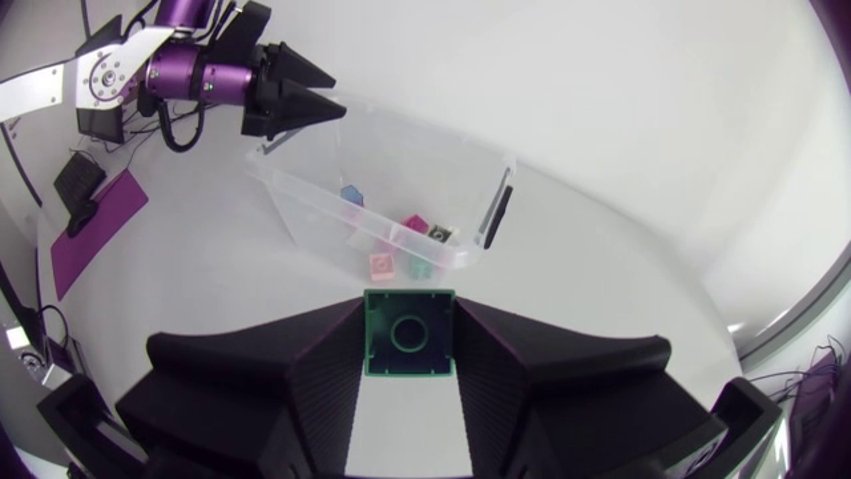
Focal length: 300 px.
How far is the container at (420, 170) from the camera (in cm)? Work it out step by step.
Real size ≈ 22.0 cm
Edge pixels: (345, 268), (399, 114)
Size in pixels = √((399 − 345)² + (268 − 114)²) = 163 px
Distance = focal length × real size / size in pixels = 300 × 22.0 / 163 = 40.5 cm
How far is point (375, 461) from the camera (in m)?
0.26
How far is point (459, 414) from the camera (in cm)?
30.3
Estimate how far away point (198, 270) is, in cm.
39.1
